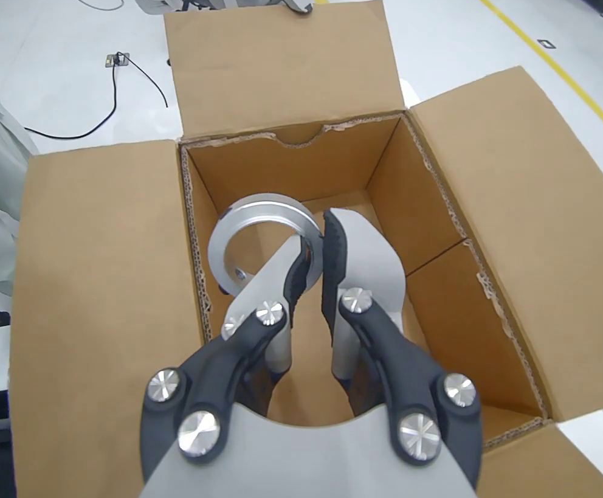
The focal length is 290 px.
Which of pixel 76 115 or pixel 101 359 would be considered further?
pixel 76 115

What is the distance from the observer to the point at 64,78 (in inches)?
53.00

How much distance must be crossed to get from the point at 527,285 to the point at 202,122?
13.23 inches

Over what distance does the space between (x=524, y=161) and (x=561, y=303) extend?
13.4 cm

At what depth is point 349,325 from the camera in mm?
84

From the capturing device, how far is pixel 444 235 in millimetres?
278

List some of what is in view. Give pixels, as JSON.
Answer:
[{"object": "silver metal ring", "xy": [222, 244]}]

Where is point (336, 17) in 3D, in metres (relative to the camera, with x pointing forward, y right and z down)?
(0.300, 0.037, -0.260)

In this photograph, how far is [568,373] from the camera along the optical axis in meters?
0.195

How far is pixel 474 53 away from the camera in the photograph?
1.653m

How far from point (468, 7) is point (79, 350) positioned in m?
2.898

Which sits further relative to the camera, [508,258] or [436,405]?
[508,258]

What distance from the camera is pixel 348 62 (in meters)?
0.305

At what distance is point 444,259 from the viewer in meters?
0.287

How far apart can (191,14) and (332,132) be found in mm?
190

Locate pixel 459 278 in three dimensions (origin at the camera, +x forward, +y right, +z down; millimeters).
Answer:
(268, 151, 29)

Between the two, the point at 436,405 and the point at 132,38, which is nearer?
the point at 436,405

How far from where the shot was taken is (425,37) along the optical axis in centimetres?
169.4
